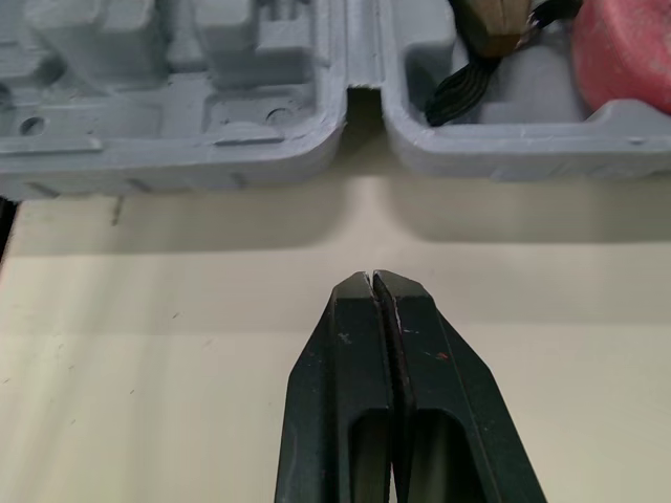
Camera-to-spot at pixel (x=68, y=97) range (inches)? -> About 4.4 in.
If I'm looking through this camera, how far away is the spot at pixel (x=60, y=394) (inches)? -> About 3.9 in.
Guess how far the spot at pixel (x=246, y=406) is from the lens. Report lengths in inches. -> About 3.7 in.
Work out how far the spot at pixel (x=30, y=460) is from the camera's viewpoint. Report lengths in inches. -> About 3.7 in.
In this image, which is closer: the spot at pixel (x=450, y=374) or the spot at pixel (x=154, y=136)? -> The spot at pixel (x=450, y=374).
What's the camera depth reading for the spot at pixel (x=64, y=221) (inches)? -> About 4.3 in.
